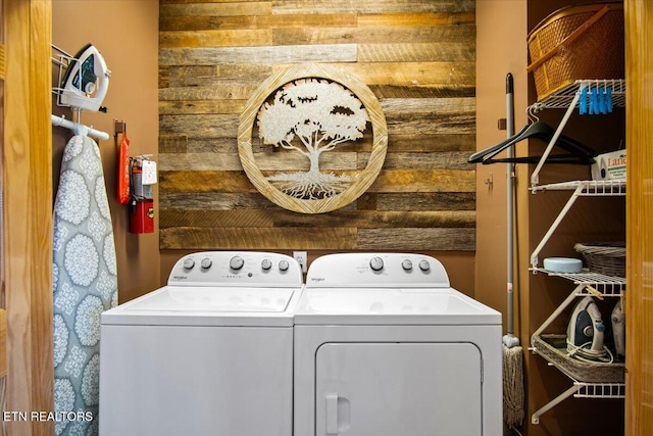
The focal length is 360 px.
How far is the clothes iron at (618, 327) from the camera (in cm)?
124.3
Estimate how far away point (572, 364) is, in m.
1.195
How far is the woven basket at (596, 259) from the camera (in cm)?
129.2
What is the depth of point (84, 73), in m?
1.356
